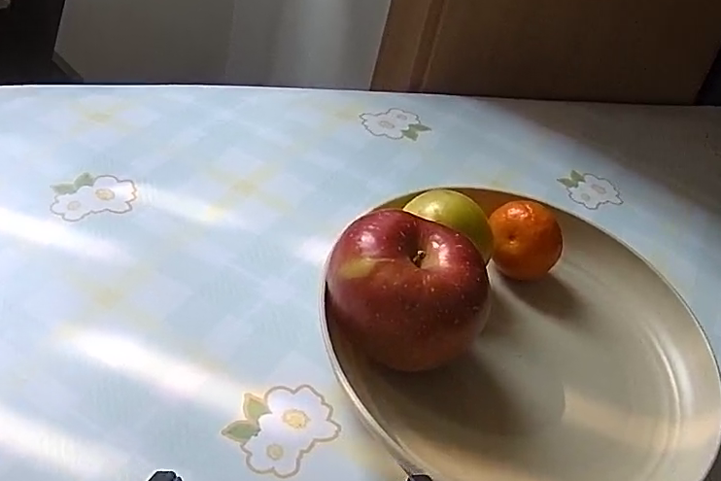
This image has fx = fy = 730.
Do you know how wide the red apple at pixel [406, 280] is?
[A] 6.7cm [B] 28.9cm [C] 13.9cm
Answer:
[A] 6.7cm
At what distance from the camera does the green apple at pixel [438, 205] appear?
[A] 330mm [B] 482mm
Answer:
[A] 330mm
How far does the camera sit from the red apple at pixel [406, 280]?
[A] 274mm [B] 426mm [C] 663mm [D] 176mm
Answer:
[A] 274mm
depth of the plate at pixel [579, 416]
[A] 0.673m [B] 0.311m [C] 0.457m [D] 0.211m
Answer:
[B] 0.311m
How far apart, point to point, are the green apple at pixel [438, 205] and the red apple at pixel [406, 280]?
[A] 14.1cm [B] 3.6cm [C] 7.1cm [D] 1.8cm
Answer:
[C] 7.1cm
